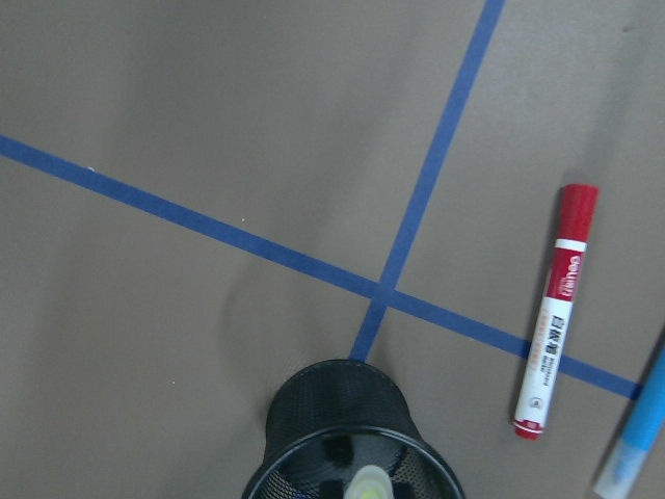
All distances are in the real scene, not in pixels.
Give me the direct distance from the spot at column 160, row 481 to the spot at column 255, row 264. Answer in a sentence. As the crow flies, the spot at column 160, row 481 to the spot at column 255, row 264 is 5.9 inches.
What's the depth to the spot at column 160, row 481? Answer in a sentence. The camera is separated from the spot at column 160, row 481 by 11.8 inches.
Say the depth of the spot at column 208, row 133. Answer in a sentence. The picture puts the spot at column 208, row 133 at a depth of 11.5 inches.
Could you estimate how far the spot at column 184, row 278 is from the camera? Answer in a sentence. The distance from the camera to the spot at column 184, row 278 is 11.6 inches.
